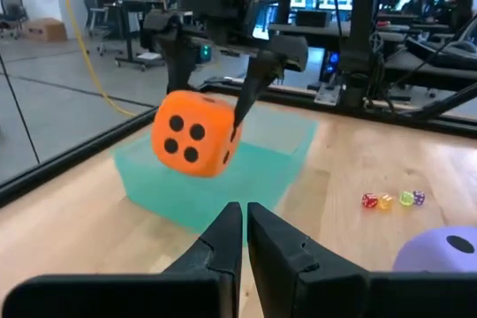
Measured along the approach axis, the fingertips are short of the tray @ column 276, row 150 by 38.1 centimetres.
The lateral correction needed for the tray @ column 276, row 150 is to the right.
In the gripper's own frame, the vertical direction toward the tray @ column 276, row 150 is down.
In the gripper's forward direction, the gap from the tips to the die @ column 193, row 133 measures 19.1 centimetres.
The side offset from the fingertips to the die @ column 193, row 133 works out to 3.5 centimetres left.
